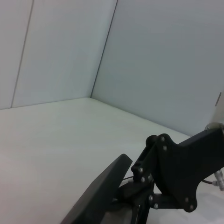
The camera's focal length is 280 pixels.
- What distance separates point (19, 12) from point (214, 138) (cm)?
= 42.7
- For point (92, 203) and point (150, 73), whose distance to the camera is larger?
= point (150, 73)
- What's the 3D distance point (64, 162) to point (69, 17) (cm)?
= 39.9
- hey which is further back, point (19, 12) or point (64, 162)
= point (19, 12)
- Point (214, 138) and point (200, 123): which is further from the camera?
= point (200, 123)
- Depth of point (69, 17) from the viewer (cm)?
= 70.7
